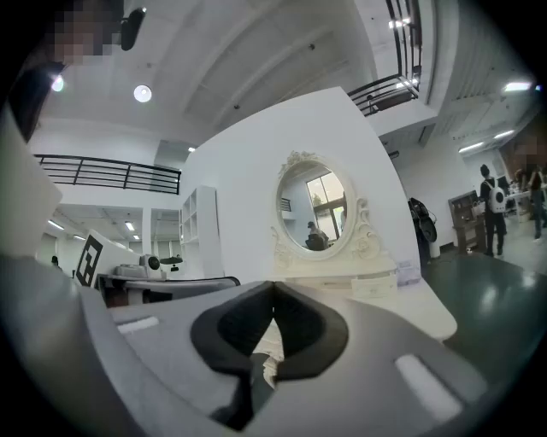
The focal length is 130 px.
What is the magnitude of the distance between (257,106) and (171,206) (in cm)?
454.6

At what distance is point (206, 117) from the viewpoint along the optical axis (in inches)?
158.53

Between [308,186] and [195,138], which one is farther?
[195,138]

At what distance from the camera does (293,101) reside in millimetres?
918

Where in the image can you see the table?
(401,307)

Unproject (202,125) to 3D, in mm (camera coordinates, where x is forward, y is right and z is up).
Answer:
(4249, -2960, 3850)

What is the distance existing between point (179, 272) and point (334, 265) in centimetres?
272.4

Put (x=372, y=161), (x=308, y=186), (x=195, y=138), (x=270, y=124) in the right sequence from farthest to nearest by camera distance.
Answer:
(x=195, y=138) > (x=270, y=124) > (x=308, y=186) > (x=372, y=161)

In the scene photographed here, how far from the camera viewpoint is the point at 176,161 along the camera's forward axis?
4002 millimetres

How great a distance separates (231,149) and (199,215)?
2.964ft

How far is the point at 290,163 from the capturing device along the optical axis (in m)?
0.843

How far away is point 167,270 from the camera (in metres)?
1.983

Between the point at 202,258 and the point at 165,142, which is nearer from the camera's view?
the point at 202,258

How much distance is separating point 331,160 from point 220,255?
1.454 m

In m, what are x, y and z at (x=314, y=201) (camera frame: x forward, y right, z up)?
(0.796, 0.258, 0.113)

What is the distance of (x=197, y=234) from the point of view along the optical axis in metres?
1.311

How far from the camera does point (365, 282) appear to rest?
0.404 m

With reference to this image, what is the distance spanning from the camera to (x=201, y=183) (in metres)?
2.020
